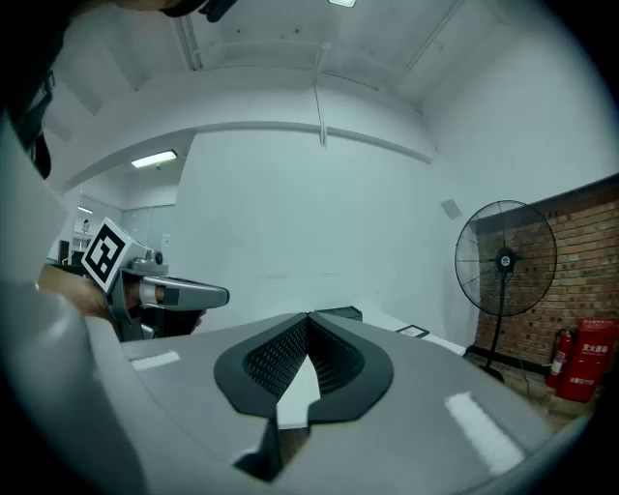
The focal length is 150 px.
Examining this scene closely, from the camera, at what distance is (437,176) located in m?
1.247

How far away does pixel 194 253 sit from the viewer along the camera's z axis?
74.7 centimetres

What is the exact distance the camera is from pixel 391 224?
1.013 m

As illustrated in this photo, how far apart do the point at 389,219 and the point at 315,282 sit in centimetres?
71.5

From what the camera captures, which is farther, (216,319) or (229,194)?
(229,194)

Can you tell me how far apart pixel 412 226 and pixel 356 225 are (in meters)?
0.538

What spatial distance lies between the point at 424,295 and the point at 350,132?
147.6 centimetres

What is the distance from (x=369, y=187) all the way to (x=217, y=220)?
108.5cm

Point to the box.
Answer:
(340,313)

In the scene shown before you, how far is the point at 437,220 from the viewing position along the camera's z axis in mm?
1137

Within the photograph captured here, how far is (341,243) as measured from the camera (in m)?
0.919

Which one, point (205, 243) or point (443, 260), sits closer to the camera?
point (205, 243)

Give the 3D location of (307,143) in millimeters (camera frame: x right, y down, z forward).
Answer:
(-27, -764, 979)

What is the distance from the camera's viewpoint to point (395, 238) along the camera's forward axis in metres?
1.003

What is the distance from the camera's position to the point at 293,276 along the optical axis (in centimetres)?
83.7

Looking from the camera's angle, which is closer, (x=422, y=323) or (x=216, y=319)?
(x=216, y=319)

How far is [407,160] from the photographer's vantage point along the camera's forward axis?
3.845 ft

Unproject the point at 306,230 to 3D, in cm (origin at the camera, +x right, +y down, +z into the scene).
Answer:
(-2.8, -8.4, 88.9)
